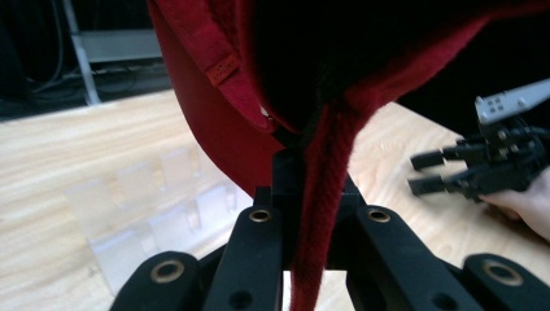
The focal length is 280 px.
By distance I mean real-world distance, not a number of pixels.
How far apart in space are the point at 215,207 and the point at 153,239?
0.06 meters

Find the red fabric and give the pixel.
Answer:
(214, 97)

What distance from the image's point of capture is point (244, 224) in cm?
7.0

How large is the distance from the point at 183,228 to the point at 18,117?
5.454ft

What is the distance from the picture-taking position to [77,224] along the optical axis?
264 mm

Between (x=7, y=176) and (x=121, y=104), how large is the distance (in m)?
0.18

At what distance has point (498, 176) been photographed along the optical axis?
29.7cm

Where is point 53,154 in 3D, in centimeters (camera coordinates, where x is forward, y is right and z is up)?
(33.0, -26.5, 0.3)

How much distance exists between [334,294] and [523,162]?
0.774 ft

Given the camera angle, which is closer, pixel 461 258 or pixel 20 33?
pixel 461 258

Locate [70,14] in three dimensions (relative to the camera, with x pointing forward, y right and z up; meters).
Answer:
(1.239, -0.917, 0.636)

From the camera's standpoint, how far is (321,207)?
0.218 ft

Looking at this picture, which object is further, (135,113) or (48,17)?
(48,17)

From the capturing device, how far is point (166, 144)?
37.5 centimetres

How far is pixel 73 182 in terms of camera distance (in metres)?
0.30

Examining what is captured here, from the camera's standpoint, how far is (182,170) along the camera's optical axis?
11.20 inches

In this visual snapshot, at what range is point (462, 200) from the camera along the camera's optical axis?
0.38 meters

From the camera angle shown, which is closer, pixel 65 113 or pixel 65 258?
pixel 65 258
